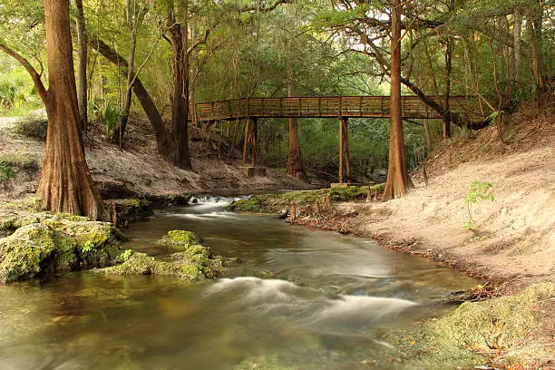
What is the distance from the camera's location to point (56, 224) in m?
8.07

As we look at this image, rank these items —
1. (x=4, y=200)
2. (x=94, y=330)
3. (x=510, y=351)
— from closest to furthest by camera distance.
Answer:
(x=510, y=351), (x=94, y=330), (x=4, y=200)

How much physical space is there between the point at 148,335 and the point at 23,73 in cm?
2852

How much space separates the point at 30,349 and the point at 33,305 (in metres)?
1.35

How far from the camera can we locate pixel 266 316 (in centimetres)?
565

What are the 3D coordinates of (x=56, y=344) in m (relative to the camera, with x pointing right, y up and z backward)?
(-2.26, -1.63, -4.59)

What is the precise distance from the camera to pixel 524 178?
32.2 feet

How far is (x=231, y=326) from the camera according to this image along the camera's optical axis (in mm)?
5309

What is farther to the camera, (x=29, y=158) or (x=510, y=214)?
(x=29, y=158)

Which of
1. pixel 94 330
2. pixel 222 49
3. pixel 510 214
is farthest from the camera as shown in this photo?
pixel 222 49

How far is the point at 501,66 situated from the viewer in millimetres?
20453

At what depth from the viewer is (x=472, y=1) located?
1535 cm

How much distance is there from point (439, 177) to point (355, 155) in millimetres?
22525

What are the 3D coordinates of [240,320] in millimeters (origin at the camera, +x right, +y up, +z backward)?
(-451, -1666, -5508)

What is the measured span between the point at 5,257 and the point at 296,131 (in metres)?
25.1

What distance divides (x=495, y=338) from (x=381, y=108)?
68.8 ft

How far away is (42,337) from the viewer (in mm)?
4723

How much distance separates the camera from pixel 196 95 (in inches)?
1281

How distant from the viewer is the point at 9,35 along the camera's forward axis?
15883 mm

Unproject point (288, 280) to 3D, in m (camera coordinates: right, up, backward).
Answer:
(0.18, -1.50, -7.02)

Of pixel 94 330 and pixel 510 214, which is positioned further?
pixel 510 214

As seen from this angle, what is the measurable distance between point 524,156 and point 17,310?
1244 centimetres
